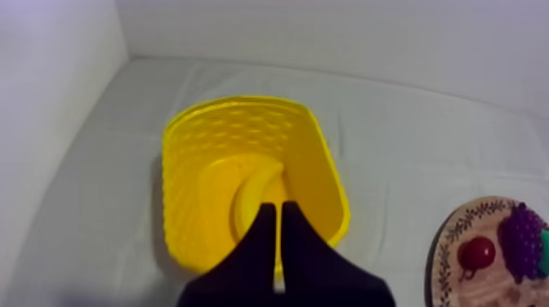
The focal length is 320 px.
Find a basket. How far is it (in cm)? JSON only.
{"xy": [193, 163], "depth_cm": 44.4}
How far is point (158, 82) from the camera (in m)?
0.605
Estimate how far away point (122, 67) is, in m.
0.635
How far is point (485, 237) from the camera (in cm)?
37.8
